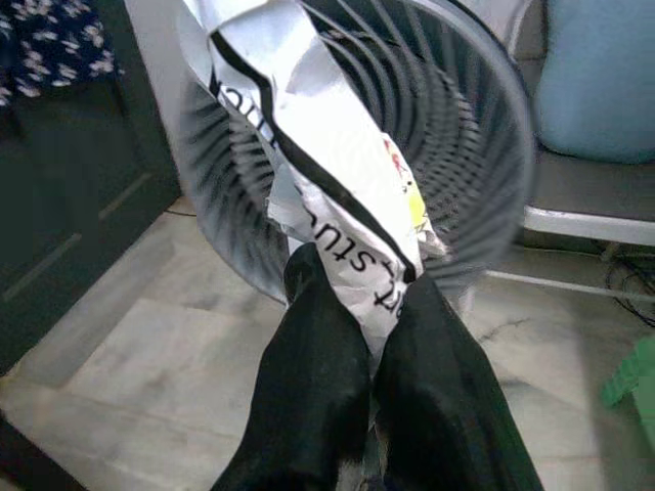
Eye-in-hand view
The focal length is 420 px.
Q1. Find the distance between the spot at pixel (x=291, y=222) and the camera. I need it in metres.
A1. Approx. 0.081 m.

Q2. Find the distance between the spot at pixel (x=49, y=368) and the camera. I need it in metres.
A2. Approx. 0.957 m.

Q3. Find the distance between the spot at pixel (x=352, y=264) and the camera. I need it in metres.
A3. Approx. 0.061 m.

